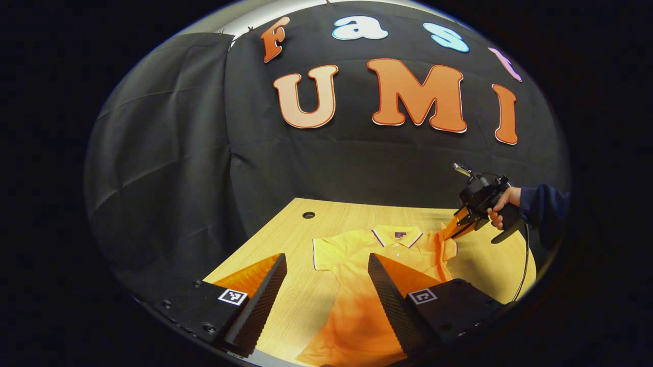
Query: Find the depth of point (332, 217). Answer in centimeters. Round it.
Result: 68
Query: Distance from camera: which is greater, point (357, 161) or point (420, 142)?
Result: point (357, 161)
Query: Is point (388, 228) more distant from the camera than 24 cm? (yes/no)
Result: yes
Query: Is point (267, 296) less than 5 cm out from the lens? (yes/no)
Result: no
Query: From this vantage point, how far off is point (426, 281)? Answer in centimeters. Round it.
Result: 8
